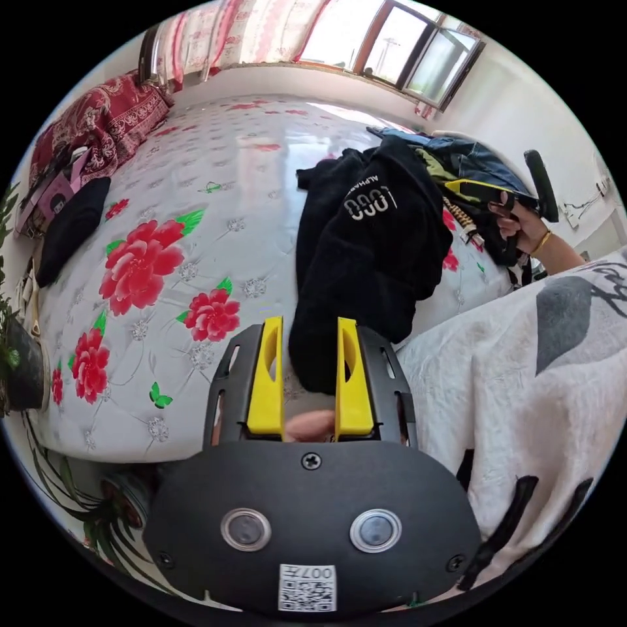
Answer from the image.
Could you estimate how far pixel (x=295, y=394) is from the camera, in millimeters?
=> It's about 221 millimeters away.
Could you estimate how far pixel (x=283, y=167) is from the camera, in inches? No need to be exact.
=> The camera is 15 inches from pixel (x=283, y=167).
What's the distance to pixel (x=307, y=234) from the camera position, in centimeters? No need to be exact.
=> I'd say 30 centimeters.
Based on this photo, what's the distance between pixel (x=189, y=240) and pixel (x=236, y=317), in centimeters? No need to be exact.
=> 18 centimeters or so.
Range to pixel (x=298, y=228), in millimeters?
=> The camera is 311 millimeters from pixel (x=298, y=228).
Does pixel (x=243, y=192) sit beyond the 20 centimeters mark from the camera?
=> Yes.
